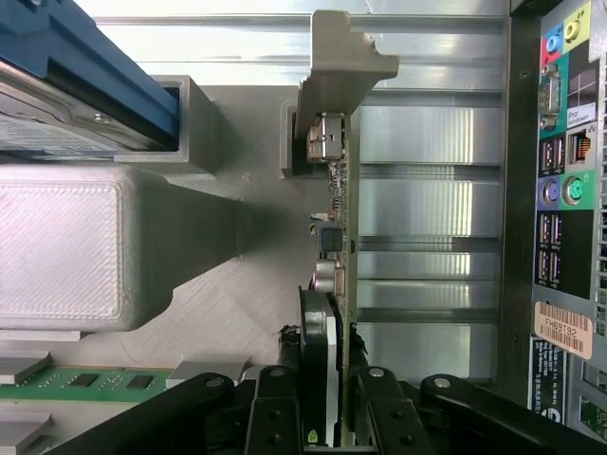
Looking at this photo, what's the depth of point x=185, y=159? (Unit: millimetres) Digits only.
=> 160
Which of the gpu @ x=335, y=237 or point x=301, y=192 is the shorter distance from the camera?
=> gpu @ x=335, y=237
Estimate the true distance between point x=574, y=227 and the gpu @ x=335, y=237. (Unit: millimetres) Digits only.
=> 106
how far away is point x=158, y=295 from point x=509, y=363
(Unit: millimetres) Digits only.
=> 189
